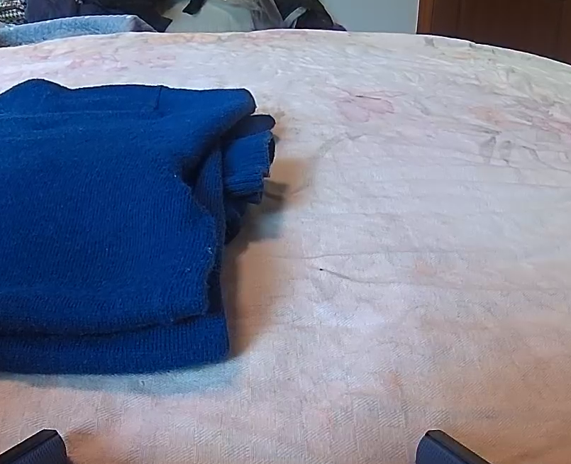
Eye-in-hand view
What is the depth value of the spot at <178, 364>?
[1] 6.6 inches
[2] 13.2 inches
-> 1
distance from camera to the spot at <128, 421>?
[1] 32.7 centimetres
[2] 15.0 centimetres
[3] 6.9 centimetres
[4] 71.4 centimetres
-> 2
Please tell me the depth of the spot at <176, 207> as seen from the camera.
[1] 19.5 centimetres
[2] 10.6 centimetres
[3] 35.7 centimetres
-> 1
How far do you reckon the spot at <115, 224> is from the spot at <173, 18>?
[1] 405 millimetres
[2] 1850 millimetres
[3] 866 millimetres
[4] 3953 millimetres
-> 2
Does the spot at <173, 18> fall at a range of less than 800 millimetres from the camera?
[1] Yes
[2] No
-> 2
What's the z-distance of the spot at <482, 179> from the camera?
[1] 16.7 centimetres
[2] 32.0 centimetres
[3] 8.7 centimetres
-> 2
